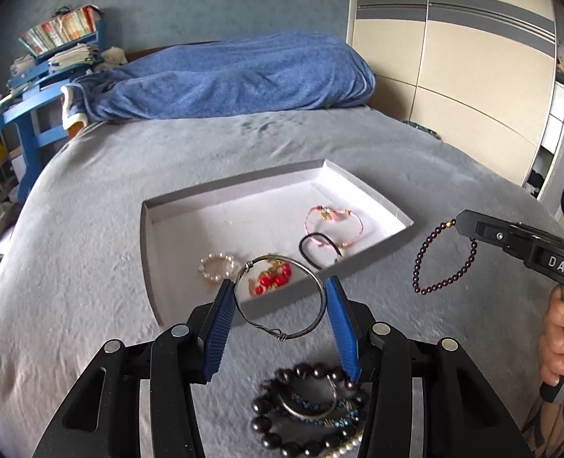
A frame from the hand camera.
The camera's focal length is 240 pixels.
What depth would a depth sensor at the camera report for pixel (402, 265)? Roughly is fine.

257 millimeters.

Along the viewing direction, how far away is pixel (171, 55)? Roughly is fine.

831 millimeters.

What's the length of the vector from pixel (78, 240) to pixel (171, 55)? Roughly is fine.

1057 millimeters.

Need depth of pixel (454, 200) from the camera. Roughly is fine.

390 millimeters.

